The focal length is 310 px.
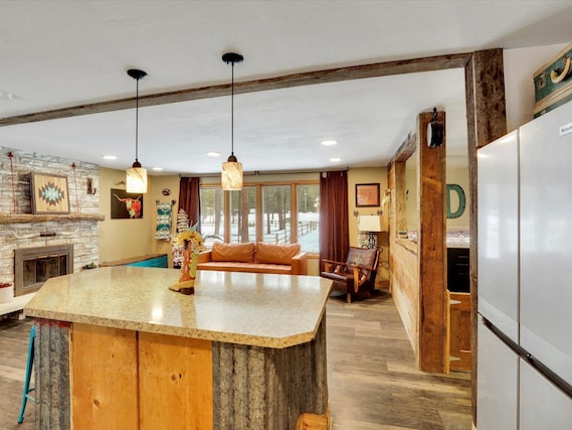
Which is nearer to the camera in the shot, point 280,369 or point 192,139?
point 280,369

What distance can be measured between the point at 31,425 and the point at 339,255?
16.6 ft

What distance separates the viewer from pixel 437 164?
2801 mm

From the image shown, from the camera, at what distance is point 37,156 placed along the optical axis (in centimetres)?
453

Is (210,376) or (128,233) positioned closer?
(210,376)

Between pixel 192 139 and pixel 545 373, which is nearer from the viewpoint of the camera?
pixel 545 373

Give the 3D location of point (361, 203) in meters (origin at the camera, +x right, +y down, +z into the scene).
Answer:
(1.50, -0.22, 6.28)

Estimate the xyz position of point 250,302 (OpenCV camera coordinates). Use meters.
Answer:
(-0.20, 0.50, 1.77)

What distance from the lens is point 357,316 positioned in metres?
4.35

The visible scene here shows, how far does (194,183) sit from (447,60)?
595cm

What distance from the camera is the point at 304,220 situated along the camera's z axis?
6.70 m

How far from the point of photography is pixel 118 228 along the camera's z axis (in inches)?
246

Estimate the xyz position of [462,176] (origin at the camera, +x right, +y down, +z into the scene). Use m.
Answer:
(3.32, -0.72, 5.99)

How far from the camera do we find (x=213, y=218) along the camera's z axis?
7.16m

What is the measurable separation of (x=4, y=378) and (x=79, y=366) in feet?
5.92

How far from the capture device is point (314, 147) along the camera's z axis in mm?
4385

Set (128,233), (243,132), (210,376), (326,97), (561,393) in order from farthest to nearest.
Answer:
(128,233) > (243,132) > (326,97) > (210,376) > (561,393)

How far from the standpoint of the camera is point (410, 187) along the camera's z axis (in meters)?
6.26

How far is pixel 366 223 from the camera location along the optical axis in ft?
18.6

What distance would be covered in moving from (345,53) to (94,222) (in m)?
5.48

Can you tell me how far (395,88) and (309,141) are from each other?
1.74m

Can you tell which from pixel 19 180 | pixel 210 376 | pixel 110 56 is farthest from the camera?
pixel 19 180

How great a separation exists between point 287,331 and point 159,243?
6.59m
